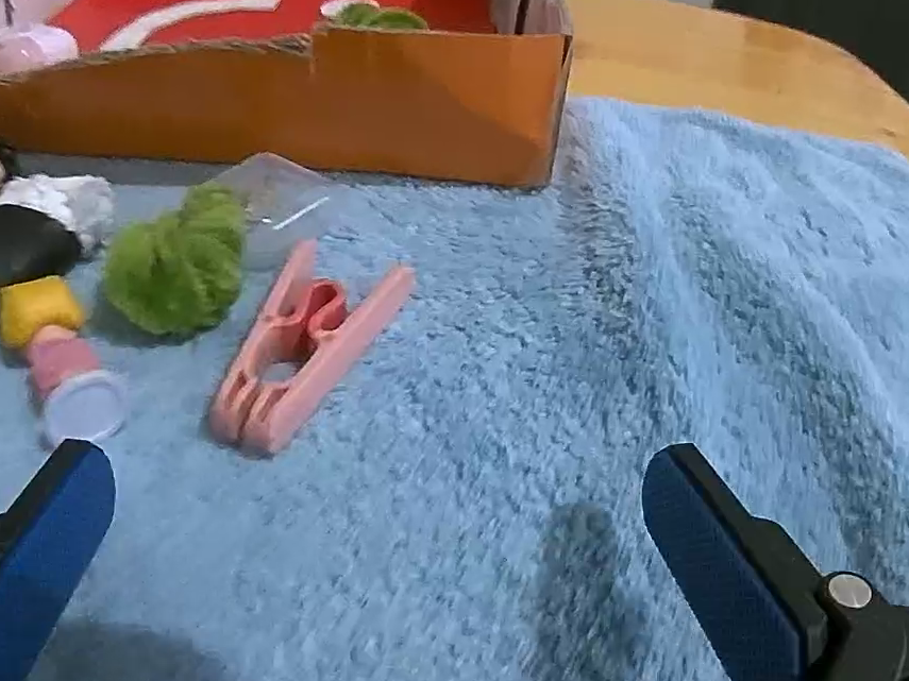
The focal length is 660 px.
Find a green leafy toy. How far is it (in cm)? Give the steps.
Location: (175, 268)
Edge pixels: (109, 253), (240, 264)
Size in the image = √((240 - 109)² + (264 - 253)²) = 131 px
Real size ≈ 3.2 cm
Depth = focal length × real size / size in the image = 660 × 3.2 / 131 = 16.1 cm
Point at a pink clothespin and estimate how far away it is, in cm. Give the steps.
Location: (305, 320)
Edge pixels: (257, 321), (347, 371)
Size in the image = √((347 - 257)² + (371 - 321)²) = 103 px
Real size ≈ 2.3 cm
Depth = focal length × real size / size in the image = 660 × 2.3 / 103 = 14.7 cm
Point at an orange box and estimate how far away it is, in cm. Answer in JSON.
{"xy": [430, 104], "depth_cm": 18.7}
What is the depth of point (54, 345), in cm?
13.6
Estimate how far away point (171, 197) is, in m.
0.203
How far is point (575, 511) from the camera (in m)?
0.123
